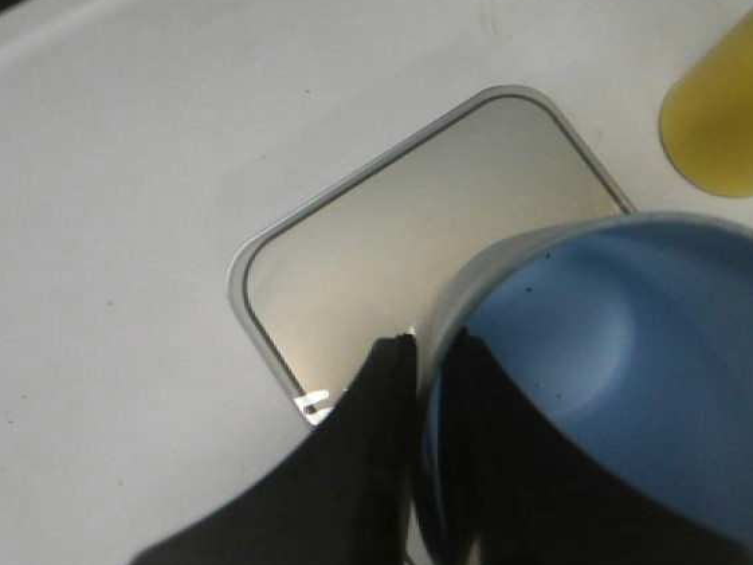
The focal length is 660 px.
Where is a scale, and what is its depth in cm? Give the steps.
Pixel: (400, 227)
Opposite edges: (258, 348), (576, 134)
Size in pixels = sqrt((576 - 258)^2 + (348 - 134)^2) = 383 px
Real size ≈ 14.0 cm
Distance = focal length * real size / size in pixels = 660 * 14.0 / 383 = 24.1 cm
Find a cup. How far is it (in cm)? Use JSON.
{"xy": [655, 368], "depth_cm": 16.9}
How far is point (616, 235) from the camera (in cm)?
17.0
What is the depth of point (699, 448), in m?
0.15
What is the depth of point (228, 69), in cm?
28.7
